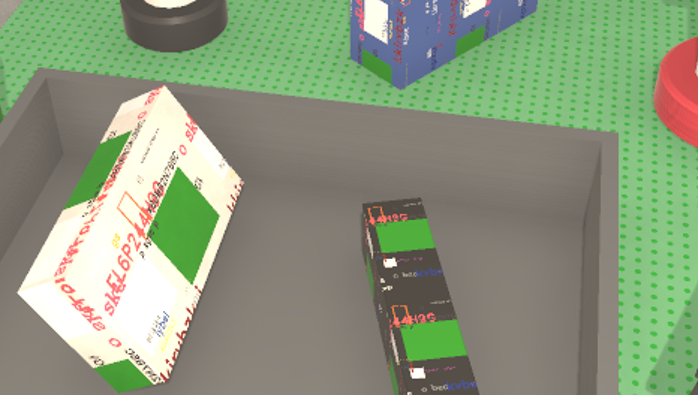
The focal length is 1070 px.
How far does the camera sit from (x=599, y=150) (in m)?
0.697

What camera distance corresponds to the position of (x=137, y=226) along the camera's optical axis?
632 millimetres

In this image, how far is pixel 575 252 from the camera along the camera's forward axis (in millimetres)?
722

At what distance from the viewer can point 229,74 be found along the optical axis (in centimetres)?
86.9

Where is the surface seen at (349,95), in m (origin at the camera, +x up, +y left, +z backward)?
(0.081, -0.001, -0.849)

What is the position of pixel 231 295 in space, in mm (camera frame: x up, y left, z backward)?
(-63, 76, -692)

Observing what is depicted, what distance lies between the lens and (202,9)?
876 millimetres

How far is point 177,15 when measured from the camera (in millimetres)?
870

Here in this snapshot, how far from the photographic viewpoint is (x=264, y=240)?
72.8 centimetres

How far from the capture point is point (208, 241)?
688 mm

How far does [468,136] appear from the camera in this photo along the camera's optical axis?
2.330 feet
